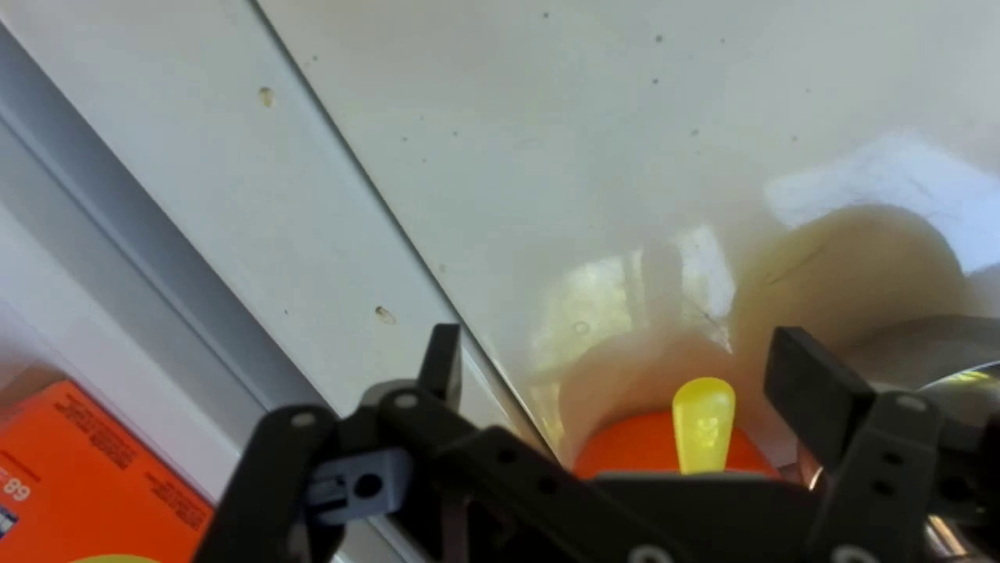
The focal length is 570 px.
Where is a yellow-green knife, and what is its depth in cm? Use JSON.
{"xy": [704, 417], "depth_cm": 21.1}
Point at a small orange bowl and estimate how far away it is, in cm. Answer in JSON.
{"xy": [594, 446], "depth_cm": 28.2}
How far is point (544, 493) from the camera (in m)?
0.083
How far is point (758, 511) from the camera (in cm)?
8.8
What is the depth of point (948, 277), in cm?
24.1
